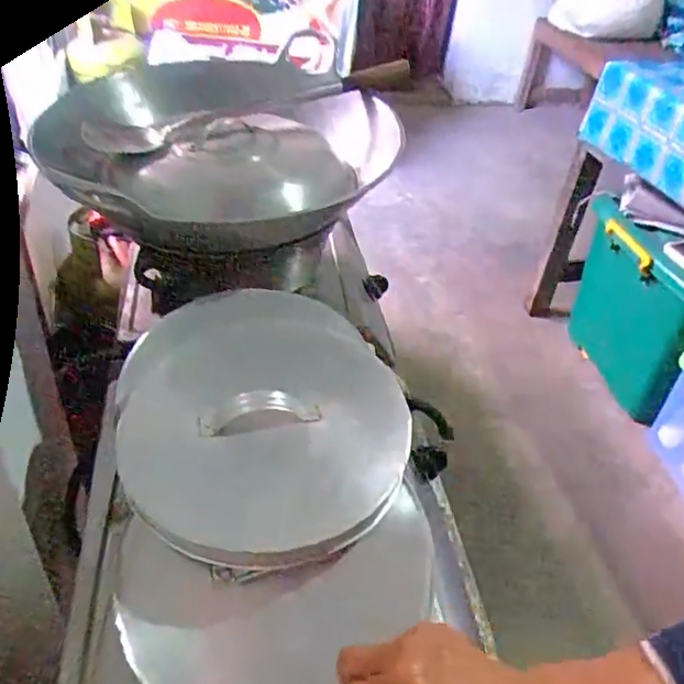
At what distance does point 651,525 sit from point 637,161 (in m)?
0.766

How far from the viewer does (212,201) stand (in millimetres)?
746

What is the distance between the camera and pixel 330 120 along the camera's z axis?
90.3 cm

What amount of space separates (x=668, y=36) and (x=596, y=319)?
154.3cm

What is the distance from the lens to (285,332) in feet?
2.025

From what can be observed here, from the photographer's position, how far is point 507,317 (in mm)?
1797

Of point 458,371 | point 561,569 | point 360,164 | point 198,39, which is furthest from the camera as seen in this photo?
point 198,39

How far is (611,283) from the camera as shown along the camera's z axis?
152.0 cm

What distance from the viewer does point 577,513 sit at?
1345mm

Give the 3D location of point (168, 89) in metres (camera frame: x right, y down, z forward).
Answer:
(-0.246, -0.358, 0.889)

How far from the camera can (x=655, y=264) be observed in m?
1.294

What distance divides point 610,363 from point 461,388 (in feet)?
1.348

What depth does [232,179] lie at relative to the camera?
2.476 ft

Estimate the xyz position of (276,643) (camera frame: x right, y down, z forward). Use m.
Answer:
(-0.050, 0.231, 0.480)

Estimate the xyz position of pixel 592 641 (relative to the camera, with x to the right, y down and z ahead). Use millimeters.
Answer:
(472, 566, 1183)

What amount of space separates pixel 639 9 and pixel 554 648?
88.87 inches

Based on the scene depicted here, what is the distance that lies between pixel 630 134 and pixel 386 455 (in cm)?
103.8

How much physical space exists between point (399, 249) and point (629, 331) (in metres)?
0.701

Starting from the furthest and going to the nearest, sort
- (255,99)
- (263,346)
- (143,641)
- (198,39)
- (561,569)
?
(198,39), (561,569), (255,99), (263,346), (143,641)

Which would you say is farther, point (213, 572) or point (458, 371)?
point (458, 371)

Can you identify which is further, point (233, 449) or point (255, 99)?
point (255, 99)

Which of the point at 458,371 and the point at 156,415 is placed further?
the point at 458,371

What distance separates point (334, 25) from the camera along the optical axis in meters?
2.570
